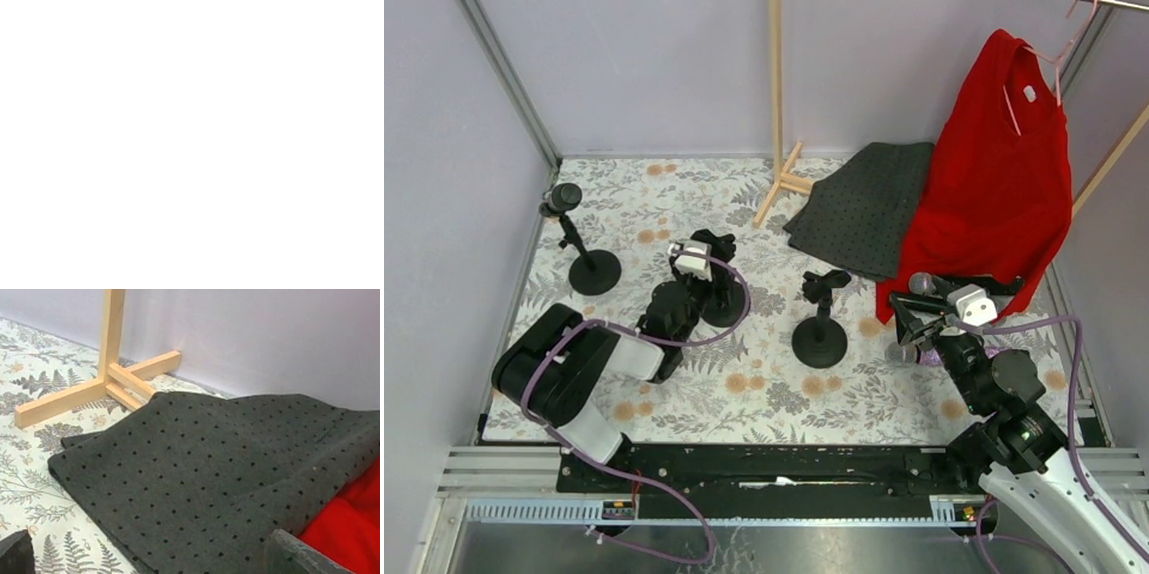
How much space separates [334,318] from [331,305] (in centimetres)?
1.6

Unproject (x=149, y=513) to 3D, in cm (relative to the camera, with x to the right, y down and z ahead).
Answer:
(-4.0, 8.0, 49.2)

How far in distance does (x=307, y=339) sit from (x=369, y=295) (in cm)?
9.0

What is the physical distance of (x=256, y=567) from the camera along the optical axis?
43.0cm

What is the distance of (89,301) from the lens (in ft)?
2.46

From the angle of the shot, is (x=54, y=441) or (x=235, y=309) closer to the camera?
(x=54, y=441)

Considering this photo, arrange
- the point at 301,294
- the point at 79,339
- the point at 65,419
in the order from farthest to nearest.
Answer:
the point at 79,339, the point at 301,294, the point at 65,419

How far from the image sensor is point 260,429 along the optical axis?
0.62m

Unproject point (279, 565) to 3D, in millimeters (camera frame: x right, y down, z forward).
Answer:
(23, 35, 131)

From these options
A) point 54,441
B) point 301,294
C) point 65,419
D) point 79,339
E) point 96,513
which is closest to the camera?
point 96,513

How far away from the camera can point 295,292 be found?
65.4 centimetres

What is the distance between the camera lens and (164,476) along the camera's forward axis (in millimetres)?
526

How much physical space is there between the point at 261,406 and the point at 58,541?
0.33 metres

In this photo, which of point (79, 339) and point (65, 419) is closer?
point (65, 419)

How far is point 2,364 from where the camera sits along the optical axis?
680mm

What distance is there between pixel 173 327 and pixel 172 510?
0.33 meters

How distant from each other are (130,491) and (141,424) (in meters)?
0.09

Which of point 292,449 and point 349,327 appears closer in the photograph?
point 292,449

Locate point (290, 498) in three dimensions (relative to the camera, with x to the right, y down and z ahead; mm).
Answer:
(90, 61, 467)

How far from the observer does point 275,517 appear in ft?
1.48

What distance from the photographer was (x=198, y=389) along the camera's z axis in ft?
2.36

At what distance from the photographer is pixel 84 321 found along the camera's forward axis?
30.37 inches

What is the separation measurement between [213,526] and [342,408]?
306mm
